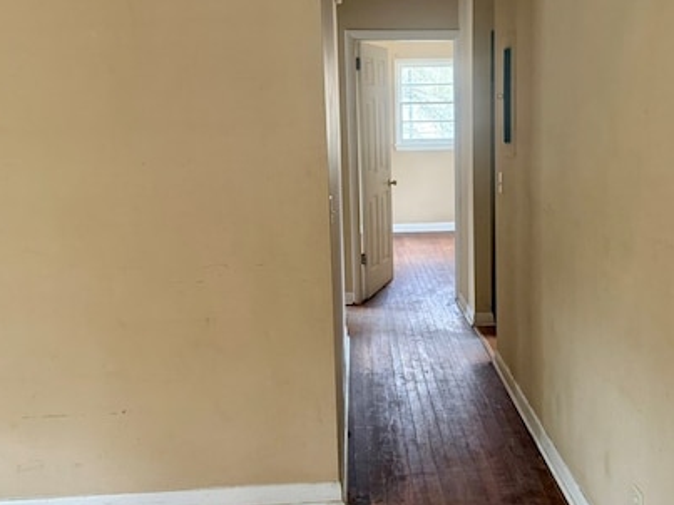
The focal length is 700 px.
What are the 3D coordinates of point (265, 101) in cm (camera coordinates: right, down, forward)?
(-25, -53, 245)

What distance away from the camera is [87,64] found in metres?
2.45

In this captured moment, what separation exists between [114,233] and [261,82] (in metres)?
0.74

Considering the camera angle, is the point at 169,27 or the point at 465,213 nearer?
the point at 169,27

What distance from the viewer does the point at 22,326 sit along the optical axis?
262 centimetres

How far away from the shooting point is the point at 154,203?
2.53 m

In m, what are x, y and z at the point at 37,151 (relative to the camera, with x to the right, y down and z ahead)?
(-1.01, -0.35, 2.50)

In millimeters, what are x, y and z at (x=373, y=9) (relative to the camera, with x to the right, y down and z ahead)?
(278, -1824, 5187)

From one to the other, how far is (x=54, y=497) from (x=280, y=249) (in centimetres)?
123

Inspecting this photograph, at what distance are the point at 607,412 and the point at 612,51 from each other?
3.68 ft

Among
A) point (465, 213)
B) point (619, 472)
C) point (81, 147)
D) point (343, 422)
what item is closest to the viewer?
point (619, 472)

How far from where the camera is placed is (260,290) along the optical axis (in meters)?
2.58

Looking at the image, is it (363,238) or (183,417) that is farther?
(363,238)

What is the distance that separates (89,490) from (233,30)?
174 centimetres

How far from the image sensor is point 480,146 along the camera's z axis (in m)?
4.61

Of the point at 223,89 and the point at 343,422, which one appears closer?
the point at 223,89

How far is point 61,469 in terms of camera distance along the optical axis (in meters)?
2.70

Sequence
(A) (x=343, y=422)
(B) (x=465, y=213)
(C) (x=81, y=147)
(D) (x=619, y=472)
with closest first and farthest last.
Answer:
(D) (x=619, y=472) < (C) (x=81, y=147) < (A) (x=343, y=422) < (B) (x=465, y=213)

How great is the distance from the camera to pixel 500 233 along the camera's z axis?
3.80 meters

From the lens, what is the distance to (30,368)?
264 cm

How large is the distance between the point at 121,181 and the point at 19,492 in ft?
3.94

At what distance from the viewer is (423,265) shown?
6.85m

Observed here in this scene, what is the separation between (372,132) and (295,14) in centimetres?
331
